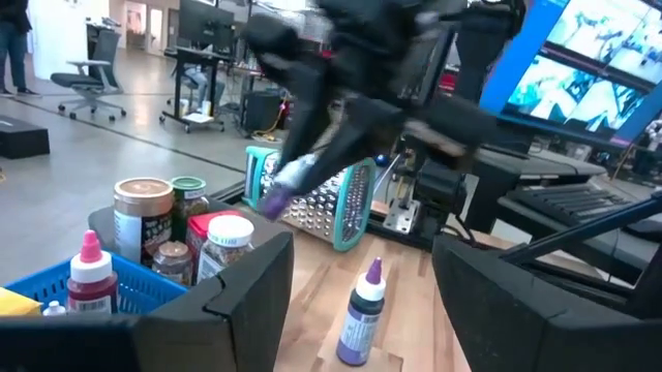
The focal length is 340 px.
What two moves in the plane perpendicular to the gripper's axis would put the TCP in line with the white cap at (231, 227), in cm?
left by 11.5 / down by 9.7

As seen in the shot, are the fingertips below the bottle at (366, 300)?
no

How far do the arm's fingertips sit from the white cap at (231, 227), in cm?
25.6

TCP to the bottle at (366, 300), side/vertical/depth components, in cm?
right by 2.0 / down by 15.3 / forward by 16.7

